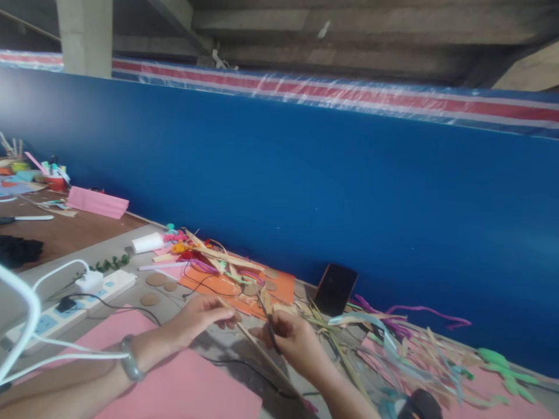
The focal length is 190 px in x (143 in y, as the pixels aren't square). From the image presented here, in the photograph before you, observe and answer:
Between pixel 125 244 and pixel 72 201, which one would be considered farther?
pixel 72 201

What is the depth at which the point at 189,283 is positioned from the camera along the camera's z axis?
429 mm

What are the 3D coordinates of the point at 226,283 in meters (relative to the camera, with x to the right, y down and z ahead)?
(-0.143, 0.266, 0.484)

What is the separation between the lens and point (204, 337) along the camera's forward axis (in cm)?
33.6

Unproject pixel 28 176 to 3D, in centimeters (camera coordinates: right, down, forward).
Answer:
(-109.5, -19.6, 54.3)

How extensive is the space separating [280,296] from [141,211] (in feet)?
2.007

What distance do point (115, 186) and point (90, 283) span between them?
1.720 ft

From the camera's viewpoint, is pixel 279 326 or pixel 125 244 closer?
pixel 279 326

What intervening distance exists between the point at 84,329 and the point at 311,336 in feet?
1.230

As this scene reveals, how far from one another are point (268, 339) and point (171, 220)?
0.526 metres

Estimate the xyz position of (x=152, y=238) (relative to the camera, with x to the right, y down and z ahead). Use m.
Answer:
(-0.368, 0.114, 0.465)

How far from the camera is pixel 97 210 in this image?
554 mm

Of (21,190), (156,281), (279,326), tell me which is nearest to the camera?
(279,326)

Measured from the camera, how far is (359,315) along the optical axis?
545 mm

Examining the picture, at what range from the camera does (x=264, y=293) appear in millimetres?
490

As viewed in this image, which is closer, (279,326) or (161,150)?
(279,326)

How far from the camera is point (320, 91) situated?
2.201m

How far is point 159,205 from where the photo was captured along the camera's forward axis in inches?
22.96

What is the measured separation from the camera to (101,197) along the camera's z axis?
552 millimetres

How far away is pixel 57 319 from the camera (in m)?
0.217

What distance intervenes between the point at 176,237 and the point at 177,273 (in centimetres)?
17.5

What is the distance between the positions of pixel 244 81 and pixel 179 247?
2.633 meters

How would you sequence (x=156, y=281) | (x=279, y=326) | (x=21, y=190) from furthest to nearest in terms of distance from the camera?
(x=21, y=190) → (x=156, y=281) → (x=279, y=326)
